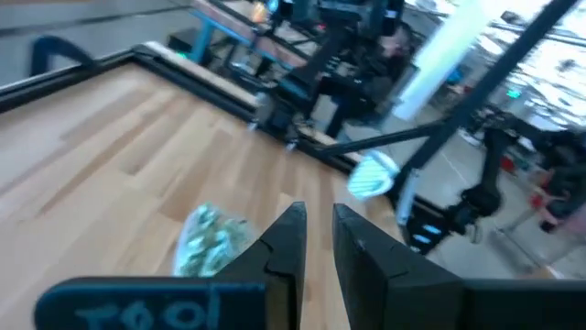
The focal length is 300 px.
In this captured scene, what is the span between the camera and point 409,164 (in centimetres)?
76.0

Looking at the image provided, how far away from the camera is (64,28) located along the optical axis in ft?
7.562

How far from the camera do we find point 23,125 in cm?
39.6

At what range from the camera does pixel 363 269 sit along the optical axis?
0.239 ft

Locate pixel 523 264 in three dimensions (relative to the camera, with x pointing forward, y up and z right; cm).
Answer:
(328.5, -108.3, 255.6)

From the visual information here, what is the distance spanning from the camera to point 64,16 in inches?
97.51

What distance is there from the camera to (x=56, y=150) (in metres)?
0.393

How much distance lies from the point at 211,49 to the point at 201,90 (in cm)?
136.0

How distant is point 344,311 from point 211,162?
333 millimetres

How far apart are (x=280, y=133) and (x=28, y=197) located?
0.512 meters

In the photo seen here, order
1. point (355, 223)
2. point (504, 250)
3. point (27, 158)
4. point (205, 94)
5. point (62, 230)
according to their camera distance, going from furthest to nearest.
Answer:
point (504, 250) → point (205, 94) → point (27, 158) → point (62, 230) → point (355, 223)

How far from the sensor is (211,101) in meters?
0.722

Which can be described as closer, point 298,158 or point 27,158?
point 27,158

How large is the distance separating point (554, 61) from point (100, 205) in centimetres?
404.0

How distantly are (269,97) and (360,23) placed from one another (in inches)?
12.68

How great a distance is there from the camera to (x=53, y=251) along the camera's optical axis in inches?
11.77

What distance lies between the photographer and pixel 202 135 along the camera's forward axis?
1.962 feet

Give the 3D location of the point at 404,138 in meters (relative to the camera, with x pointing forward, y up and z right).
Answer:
(0.741, 0.072, 0.273)

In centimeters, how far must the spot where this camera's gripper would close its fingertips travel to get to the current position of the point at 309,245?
41.1

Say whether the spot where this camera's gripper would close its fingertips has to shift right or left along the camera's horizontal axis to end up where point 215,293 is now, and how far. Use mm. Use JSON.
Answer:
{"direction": "left", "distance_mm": 20}

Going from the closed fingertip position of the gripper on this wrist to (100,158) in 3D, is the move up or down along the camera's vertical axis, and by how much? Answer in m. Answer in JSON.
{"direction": "up", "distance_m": 0.033}

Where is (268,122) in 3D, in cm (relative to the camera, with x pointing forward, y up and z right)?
(73.8, 11.2, -6.6)

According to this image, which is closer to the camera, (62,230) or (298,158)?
(62,230)

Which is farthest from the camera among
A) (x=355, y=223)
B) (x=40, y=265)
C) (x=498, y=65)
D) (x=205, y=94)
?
(x=205, y=94)

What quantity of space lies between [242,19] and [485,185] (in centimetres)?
152.1

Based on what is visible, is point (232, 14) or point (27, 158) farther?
point (232, 14)

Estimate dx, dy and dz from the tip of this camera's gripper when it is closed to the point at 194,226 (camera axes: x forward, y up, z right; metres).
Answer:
(0.238, -0.050, -0.128)
